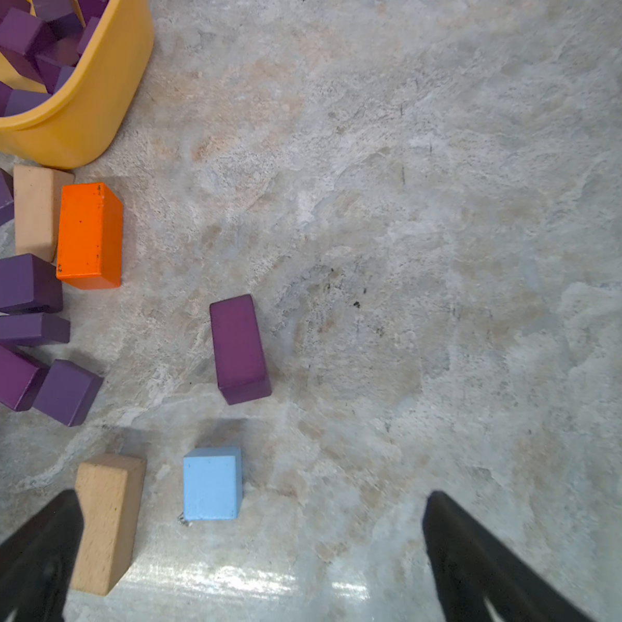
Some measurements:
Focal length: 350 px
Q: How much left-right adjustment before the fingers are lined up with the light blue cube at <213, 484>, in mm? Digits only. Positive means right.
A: -29
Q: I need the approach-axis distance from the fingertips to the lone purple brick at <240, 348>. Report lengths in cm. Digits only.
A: 13.5
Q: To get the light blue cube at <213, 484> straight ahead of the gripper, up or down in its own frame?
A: down
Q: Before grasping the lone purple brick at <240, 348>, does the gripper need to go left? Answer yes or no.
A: yes
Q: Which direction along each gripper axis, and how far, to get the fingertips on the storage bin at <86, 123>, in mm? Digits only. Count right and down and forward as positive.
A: (-120, -88, 201)
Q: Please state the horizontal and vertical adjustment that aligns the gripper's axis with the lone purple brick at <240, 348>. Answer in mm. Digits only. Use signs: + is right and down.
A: (-15, 37)
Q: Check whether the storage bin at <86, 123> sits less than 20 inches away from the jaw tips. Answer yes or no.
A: yes
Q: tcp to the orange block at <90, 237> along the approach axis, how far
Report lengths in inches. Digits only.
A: 6.6
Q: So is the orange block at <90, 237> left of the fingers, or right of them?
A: left
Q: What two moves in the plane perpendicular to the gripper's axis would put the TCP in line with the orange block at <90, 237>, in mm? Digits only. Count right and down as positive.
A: (-116, -24)
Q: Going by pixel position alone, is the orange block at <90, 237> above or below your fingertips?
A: above
